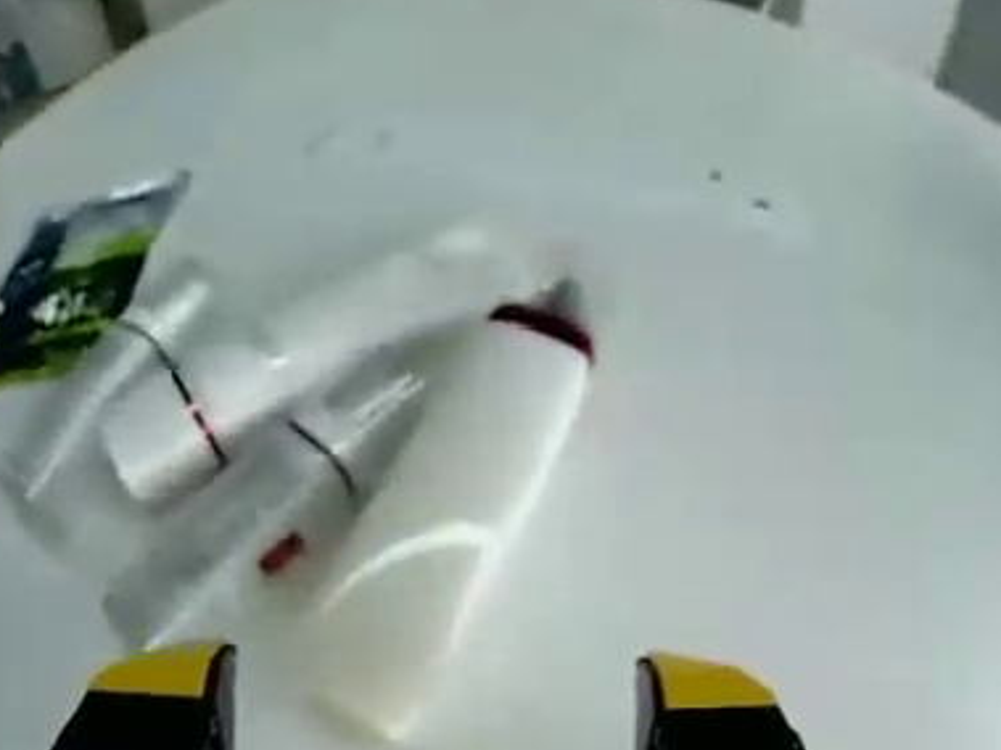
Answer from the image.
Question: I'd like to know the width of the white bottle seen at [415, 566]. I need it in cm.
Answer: My estimate is 3.6cm.

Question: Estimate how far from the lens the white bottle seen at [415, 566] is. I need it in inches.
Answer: Depth: 5.2in.

